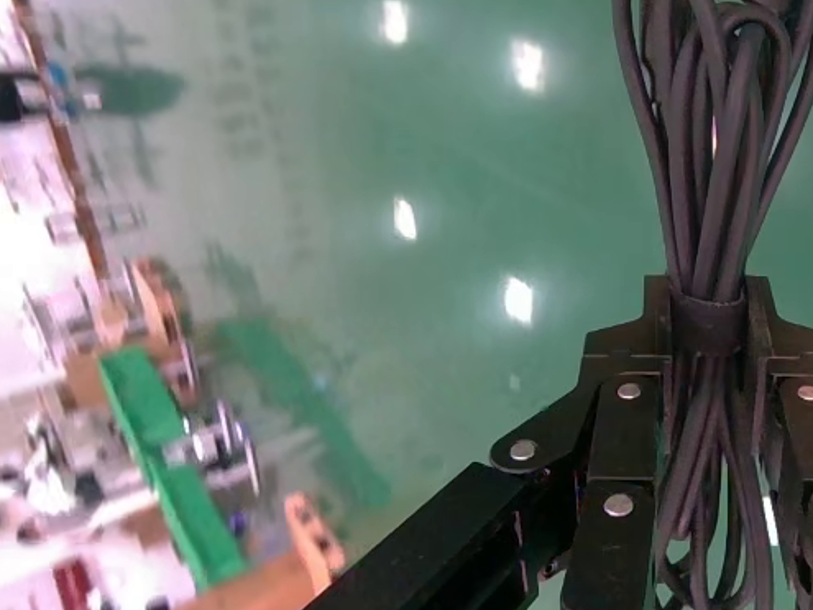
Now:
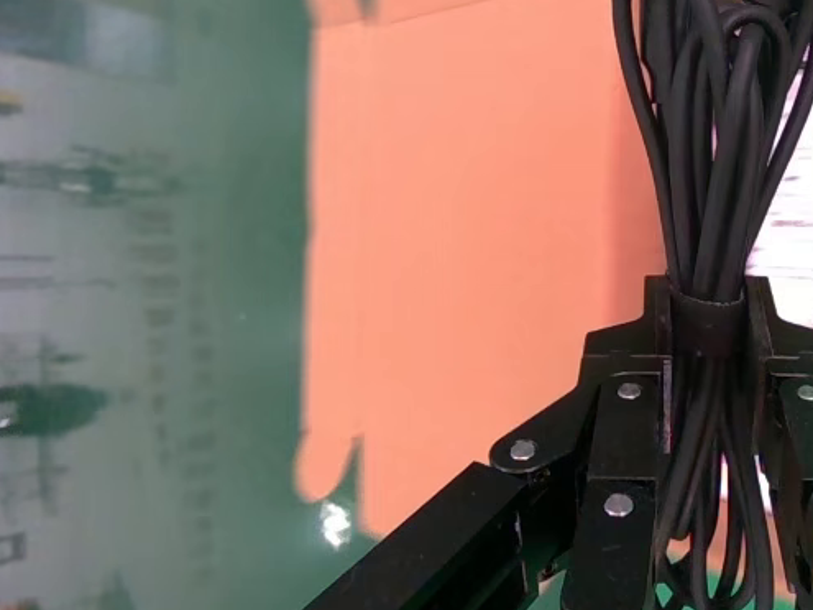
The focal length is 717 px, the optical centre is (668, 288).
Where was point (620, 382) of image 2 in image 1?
on the gripper
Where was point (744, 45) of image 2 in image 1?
moved
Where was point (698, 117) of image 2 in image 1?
moved
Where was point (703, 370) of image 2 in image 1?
moved
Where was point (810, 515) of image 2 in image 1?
on the gripper
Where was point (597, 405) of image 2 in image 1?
on the gripper
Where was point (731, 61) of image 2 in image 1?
moved
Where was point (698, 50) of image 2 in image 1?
moved
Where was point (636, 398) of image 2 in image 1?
on the gripper
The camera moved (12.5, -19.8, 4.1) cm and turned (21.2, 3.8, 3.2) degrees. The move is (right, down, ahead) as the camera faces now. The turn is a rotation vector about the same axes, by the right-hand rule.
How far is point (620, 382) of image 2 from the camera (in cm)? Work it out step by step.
Same point in image 1: it moves with the camera, so can't triangulate
Estimated depth ≈ 12.5 cm
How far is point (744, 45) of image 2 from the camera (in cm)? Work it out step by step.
Same point in image 1: it moved, so can't triangulate
Estimated depth ≈ 13.2 cm
